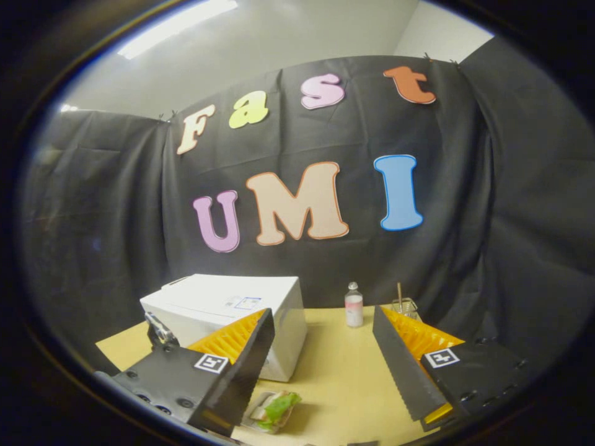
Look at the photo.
The range from the camera to point (460, 286) is 58.2 centimetres.
Of the two, point (365, 360) and point (245, 113), the one nearest the camera is point (365, 360).
In camera coordinates, point (310, 293) has a depth of 75.9 centimetres.
The z-distance from the camera to point (313, 186) is 69.9 centimetres.
